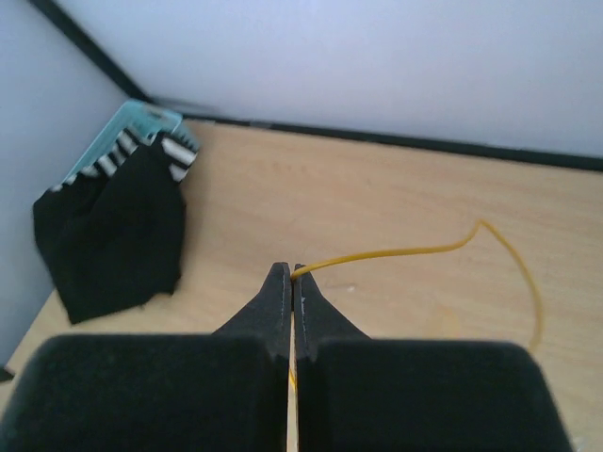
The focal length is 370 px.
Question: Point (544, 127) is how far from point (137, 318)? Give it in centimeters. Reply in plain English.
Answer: The distance is about 72.0 cm.

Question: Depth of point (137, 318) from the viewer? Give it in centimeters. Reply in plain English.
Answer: Roughly 66.8 cm from the viewpoint.

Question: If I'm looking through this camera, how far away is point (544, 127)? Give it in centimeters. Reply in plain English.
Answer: About 50.3 cm.

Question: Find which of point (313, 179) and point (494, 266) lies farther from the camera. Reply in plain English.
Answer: point (313, 179)

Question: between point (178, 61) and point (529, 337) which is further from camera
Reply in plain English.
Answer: My answer is point (178, 61).

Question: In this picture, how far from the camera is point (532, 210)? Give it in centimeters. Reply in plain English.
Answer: Depth: 49.0 cm.

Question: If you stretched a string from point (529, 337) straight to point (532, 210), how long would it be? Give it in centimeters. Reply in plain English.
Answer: The distance is about 16.8 cm.

